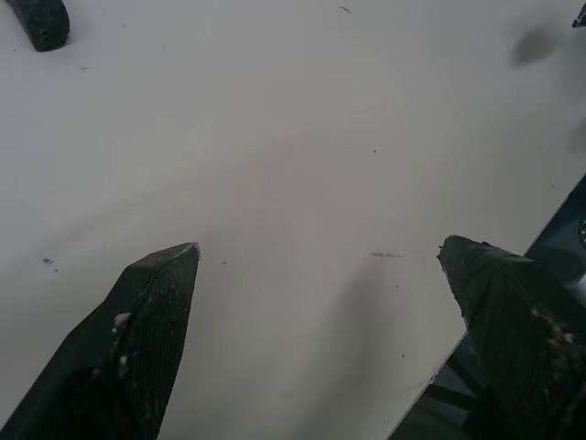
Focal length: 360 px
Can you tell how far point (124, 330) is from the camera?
6.1 centimeters.
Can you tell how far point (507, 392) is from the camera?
7.1 centimeters.
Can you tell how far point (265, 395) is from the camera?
11.8 centimeters.
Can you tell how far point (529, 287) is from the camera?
6.8 centimeters.
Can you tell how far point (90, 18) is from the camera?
15.0 centimeters.
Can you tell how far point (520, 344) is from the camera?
6.7 centimeters.
